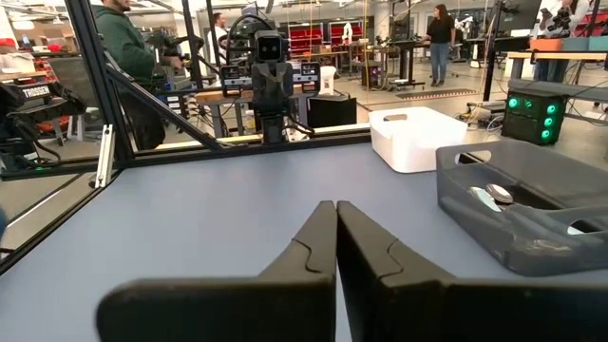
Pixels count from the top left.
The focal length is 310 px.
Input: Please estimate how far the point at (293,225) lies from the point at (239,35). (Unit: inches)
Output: 17.0
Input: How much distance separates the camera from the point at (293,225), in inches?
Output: 17.4
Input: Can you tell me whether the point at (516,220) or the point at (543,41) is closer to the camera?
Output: point at (516,220)
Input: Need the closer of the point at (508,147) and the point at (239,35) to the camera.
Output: point at (508,147)
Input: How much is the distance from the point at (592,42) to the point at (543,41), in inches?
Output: 17.8
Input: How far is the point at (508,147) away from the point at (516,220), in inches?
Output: 7.9
